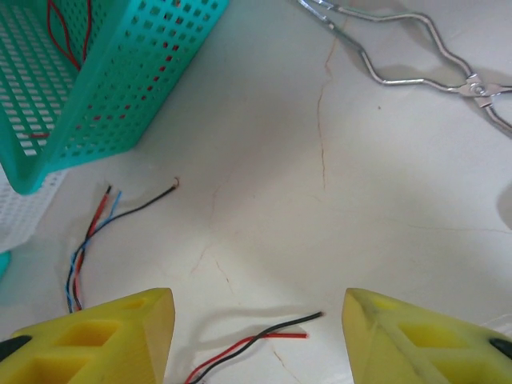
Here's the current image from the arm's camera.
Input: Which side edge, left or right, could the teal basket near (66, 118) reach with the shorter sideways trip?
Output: Left.
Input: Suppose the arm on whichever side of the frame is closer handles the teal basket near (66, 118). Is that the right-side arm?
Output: No.
